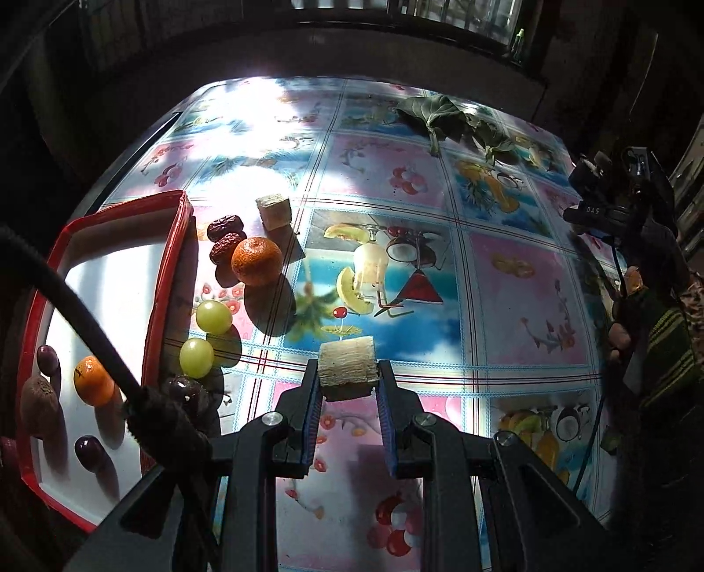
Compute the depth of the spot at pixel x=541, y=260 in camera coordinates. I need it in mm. Approximately 230 millimeters.
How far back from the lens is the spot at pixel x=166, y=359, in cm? 16 centimeters from the camera.
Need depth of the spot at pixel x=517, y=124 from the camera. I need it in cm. About 38 centimeters.
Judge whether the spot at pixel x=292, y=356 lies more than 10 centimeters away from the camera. yes
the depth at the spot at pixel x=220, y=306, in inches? It's roughly 7 inches from the lens.
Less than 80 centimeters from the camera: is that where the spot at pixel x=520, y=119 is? yes
